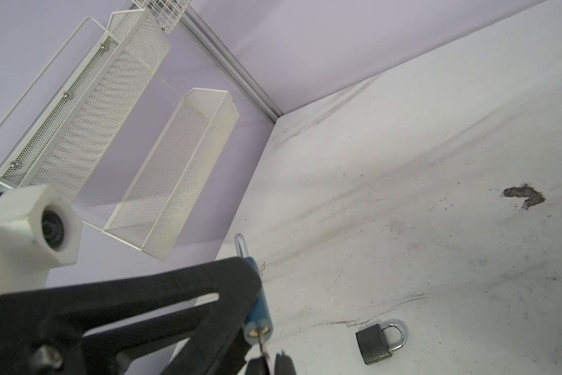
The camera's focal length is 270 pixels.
Q: Pushing the dark padlock rightward: does that bring it nearer the image centre?
A: no
Q: Suppose a toy car drives from the dark padlock straight to the photo's left side. Does it have to cross the middle of the photo?
A: yes
